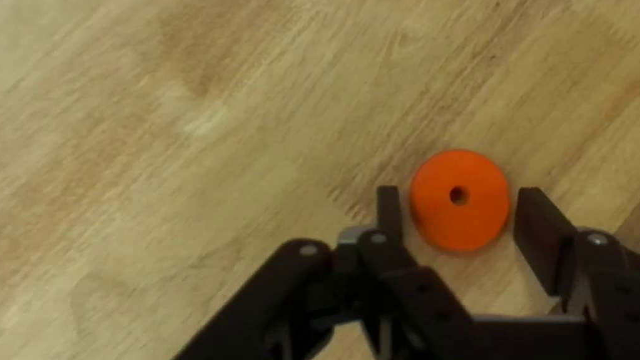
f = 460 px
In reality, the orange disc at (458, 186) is 3.6 centimetres wide.
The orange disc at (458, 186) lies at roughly 17.1 centimetres from the camera.
